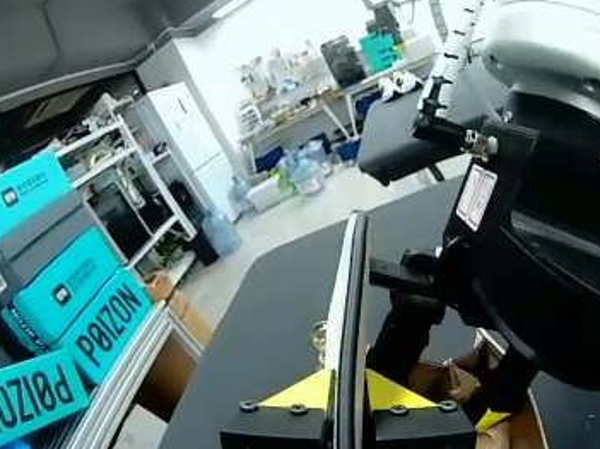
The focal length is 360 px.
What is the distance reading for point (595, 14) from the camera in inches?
3.15

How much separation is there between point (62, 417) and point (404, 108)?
1.685 m

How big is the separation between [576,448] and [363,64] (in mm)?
4889

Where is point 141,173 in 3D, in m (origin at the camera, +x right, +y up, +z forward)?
(-1.791, 0.582, 3.761)

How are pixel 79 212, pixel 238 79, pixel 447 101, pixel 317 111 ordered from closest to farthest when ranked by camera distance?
pixel 447 101
pixel 79 212
pixel 317 111
pixel 238 79

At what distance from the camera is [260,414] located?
8.3cm

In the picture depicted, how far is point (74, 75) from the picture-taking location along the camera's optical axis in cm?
364.3

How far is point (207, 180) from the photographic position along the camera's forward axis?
434.0 cm

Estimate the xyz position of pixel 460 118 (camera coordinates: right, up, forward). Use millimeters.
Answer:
(488, 337, 1010)

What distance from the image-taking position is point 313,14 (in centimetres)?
456.2

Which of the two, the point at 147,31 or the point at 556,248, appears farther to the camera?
the point at 147,31

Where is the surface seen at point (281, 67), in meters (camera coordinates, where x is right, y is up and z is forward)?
(-0.328, 2.322, 5.010)

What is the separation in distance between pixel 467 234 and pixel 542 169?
0.043 meters

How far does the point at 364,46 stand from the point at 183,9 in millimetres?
2727

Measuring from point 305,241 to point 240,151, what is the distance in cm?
444.4

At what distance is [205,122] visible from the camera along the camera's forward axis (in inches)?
192.43

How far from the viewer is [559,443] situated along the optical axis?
188 mm

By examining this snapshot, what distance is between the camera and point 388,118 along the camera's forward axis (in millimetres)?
1508

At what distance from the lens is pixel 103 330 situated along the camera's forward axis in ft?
2.789

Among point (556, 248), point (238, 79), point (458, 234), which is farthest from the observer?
point (238, 79)

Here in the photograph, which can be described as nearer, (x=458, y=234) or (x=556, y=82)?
(x=556, y=82)

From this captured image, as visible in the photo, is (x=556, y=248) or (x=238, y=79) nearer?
(x=556, y=248)

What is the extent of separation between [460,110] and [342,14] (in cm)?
425.1
